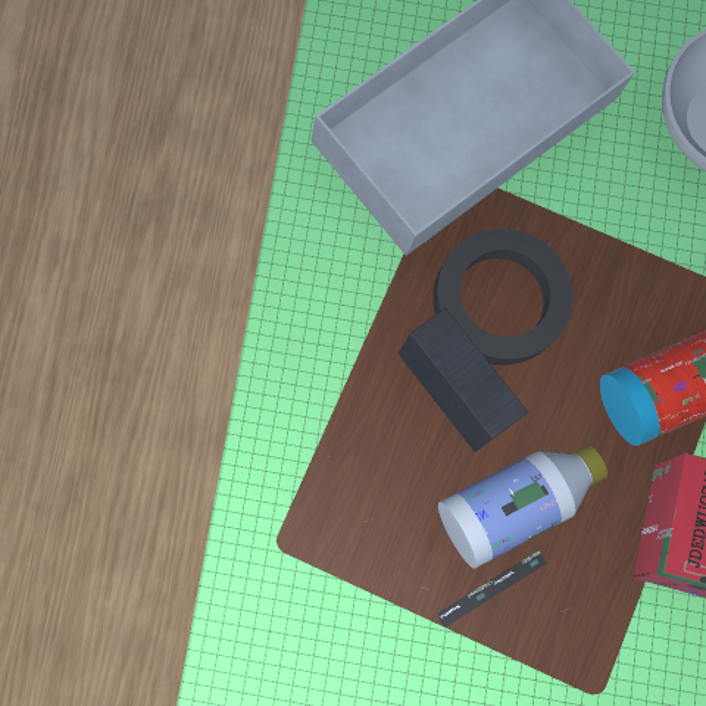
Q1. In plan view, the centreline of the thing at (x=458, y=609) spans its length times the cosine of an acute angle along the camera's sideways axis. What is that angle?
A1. 32 degrees

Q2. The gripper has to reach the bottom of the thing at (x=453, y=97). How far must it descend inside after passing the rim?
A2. 51 mm

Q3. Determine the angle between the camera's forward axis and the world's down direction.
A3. 14 degrees

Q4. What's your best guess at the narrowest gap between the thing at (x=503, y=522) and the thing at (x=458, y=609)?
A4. 20 mm

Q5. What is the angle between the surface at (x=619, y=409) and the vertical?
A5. 0 degrees

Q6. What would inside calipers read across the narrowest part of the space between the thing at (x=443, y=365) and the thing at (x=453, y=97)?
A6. 68 mm

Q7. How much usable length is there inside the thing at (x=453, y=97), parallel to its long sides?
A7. 237 mm

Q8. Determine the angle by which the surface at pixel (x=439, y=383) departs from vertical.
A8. 1 degree

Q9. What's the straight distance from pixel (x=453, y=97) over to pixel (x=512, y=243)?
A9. 150 mm

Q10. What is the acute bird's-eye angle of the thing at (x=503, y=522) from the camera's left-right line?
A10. 28 degrees

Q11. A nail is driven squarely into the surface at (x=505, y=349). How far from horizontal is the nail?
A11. 90 degrees

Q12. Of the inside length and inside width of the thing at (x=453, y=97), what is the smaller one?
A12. 128 mm

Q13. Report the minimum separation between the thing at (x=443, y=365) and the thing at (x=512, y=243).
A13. 6 mm

